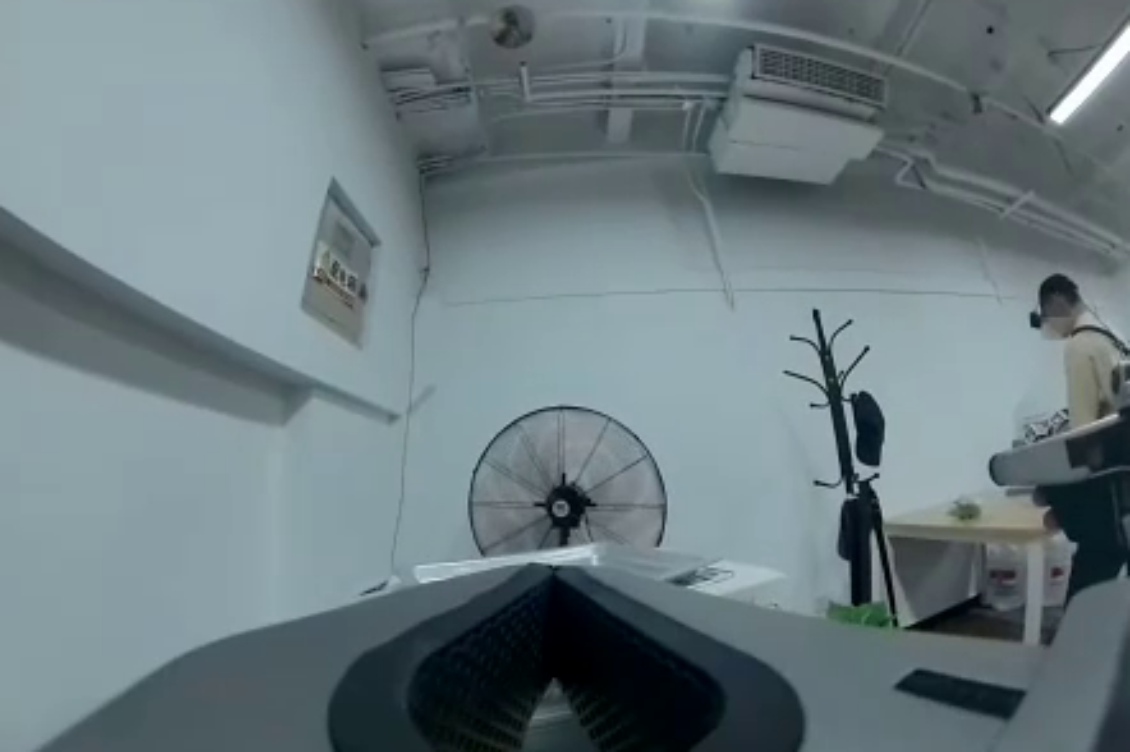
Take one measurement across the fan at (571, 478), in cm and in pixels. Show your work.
Actual size ≈ 74.7 cm
Edge pixels: (472, 484), (659, 473)
Size in the image = √((659 − 472)² + (484 − 473)²) = 187 px
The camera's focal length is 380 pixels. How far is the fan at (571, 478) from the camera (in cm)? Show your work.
Distance from the camera = focal length × actual size ÷ size in the image = 380 × 74.7 ÷ 187 = 151.8 cm
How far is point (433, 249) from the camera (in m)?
2.28
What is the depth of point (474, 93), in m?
1.87
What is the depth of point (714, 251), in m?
2.23
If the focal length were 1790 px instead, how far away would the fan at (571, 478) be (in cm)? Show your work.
Distance from the camera = focal length × actual size ÷ size in the image = 1790 × 74.7 ÷ 187 = 715.0 cm
